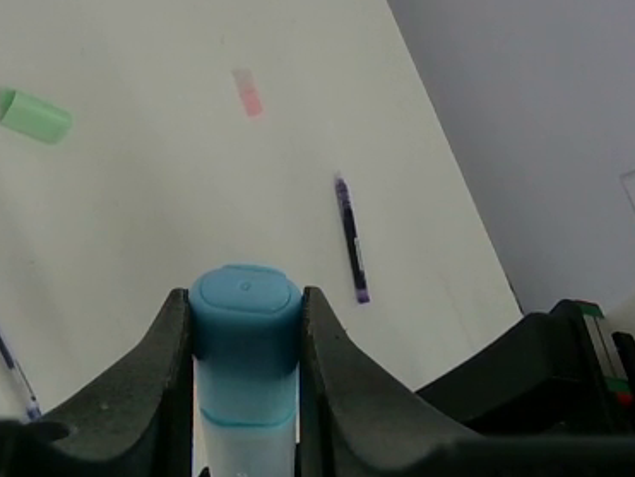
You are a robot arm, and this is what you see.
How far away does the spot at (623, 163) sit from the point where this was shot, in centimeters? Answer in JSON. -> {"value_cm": 75.5}
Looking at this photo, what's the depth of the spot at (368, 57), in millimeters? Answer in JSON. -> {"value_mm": 721}
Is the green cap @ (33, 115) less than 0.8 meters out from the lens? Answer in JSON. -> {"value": true}
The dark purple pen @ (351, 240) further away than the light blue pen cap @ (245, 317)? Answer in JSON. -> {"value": true}
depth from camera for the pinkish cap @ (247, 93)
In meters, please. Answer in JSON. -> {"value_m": 0.570}
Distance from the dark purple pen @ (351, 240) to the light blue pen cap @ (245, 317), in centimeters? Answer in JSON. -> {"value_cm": 47.7}
